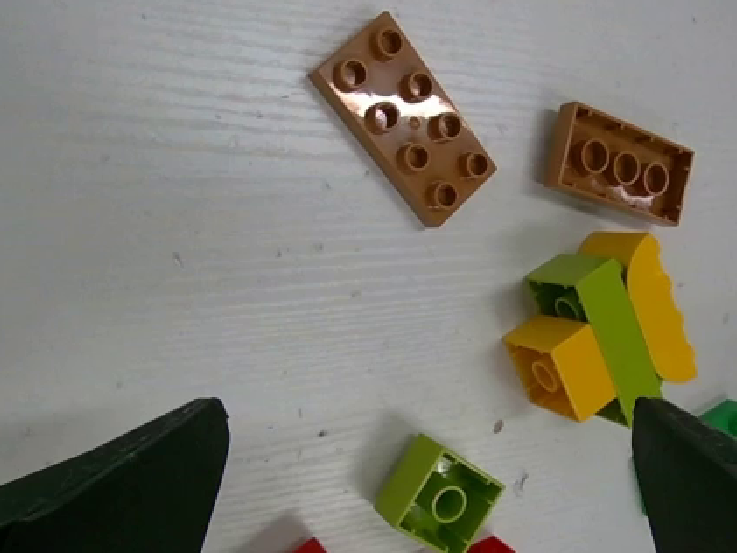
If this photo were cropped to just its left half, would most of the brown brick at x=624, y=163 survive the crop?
No.
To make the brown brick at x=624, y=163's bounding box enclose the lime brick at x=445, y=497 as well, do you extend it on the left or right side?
Left.
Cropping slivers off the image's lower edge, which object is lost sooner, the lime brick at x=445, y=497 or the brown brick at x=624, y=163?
The lime brick.
